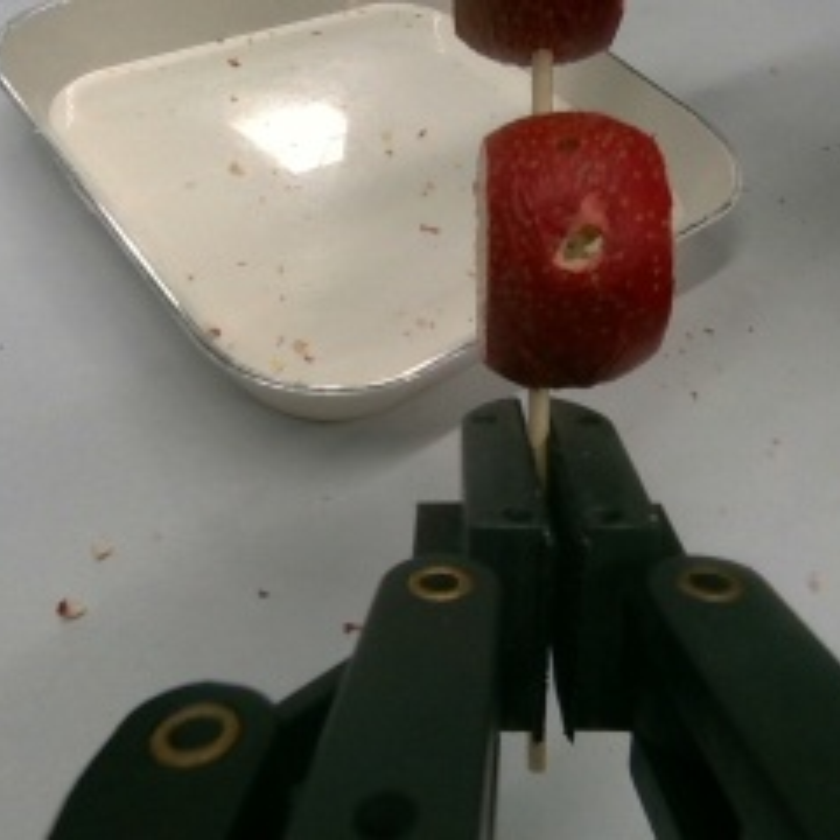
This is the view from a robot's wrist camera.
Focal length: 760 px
Operator: What is the direct line distance between the cored red fruit at (572, 180) and the tray at (264, 131)? Give it in centimeters. Leave out the unit.
Robot: 15.1
Operator: The cored red fruit at (572, 180) width? Give it in centimeters. Leave out the unit.
Robot: 1.9
Operator: The cored red fruit at (572, 180): how long? Give it in centimeters. Leave out the unit.
Robot: 2.8
Operator: quick check: the tray at (264, 131) or the cored red fruit at (572, 180) closer to cam?
Robot: cored red fruit
